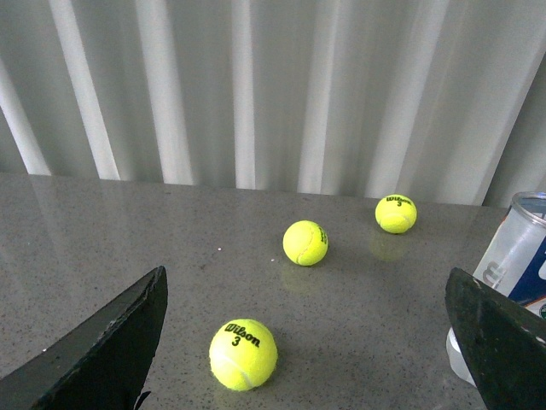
(1) Need the closer of the spot at x=279, y=326 and the spot at x=481, y=127 to the camera.
Solution: spot at x=279, y=326
(2) Where in the image do you see the can, and how far from the camera (in cm)? Answer "skip" if you can't see it.
Solution: x=512, y=266, 29.7cm
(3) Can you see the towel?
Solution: no
(4) How much distance separates the camera from the spot at x=72, y=128 in cm? Number only.
Solution: 70.2
